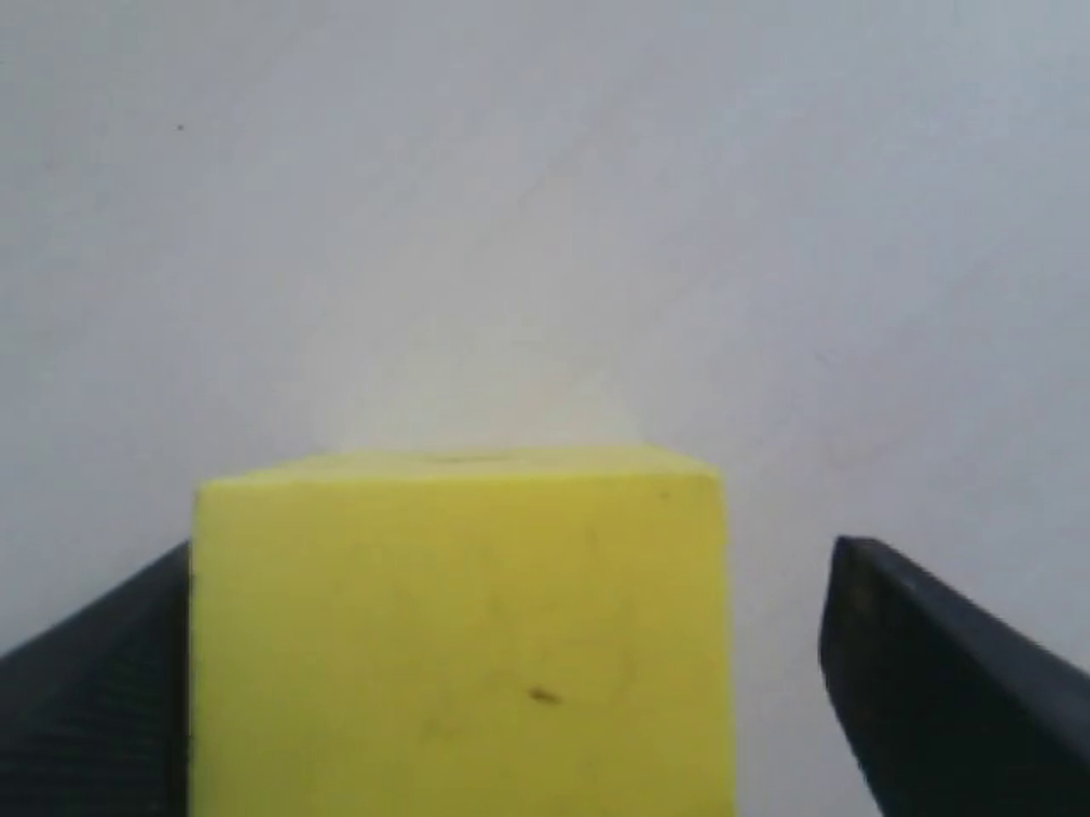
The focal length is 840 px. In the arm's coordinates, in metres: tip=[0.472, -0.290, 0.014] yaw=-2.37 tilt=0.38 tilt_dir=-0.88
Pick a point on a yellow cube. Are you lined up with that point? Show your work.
Yellow cube: at (440, 634)
Going straight down, the gripper lands at: (553, 593)
Error right in the image ≈ -0.013 m
Error up in the image ≈ 0.002 m
Image right, in the arm's axes = (cos(yaw), sin(yaw)) = (cos(-2.37), sin(-2.37)) = (-0.717, -0.697)
Image up, in the arm's axes = (-sin(yaw), cos(yaw)) = (0.697, -0.717)
Move = error right × image right + error up × image up = -0.013 × (-0.717, -0.697) + 0.002 × (0.697, -0.717) = (0.011, 0.008) m
Target = tip + move = (0.472, -0.290) + (0.011, 0.008) = (0.483, -0.282) m
Distance to move = √(0.011² + 0.008²) = 0.014 m
Lined up (within 0.02 m)? 0.014 < 0.02, so yes
